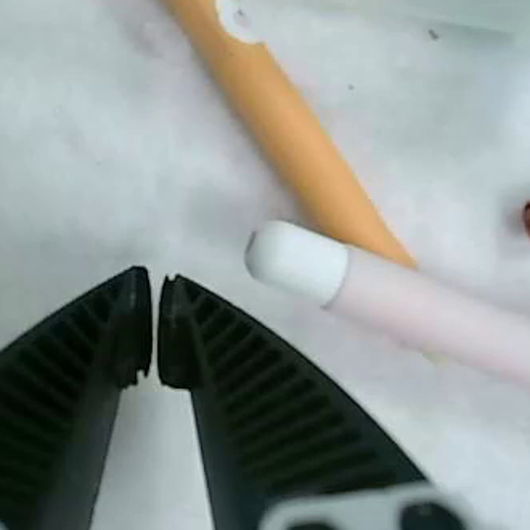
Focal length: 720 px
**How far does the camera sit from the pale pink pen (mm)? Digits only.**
143

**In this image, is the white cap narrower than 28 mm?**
Yep

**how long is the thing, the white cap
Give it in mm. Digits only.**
20

